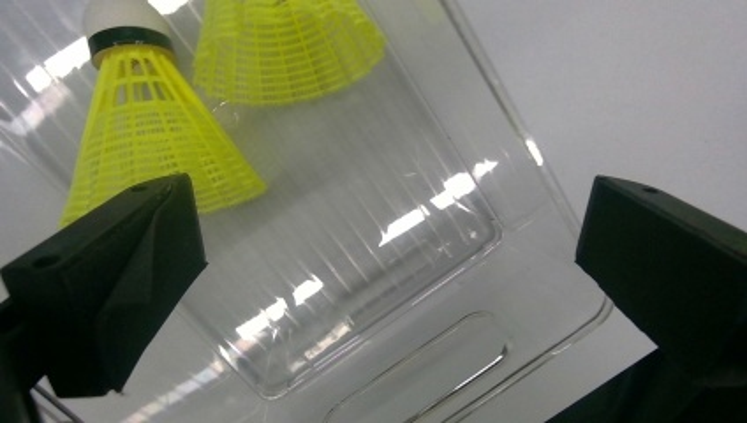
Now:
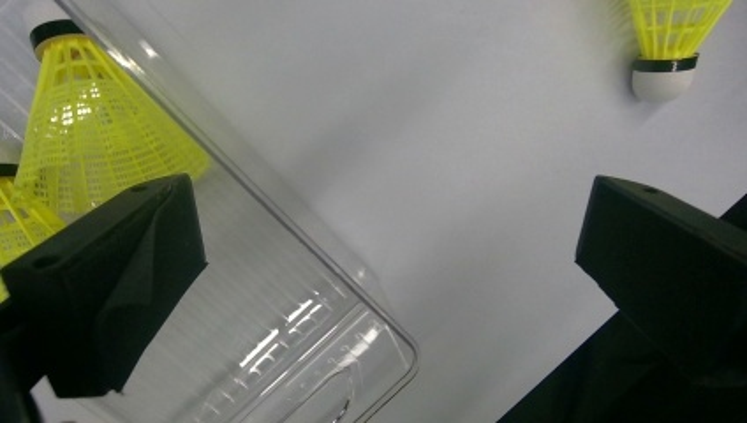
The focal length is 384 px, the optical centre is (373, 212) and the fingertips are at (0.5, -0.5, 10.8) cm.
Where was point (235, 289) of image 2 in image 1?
[373, 187]
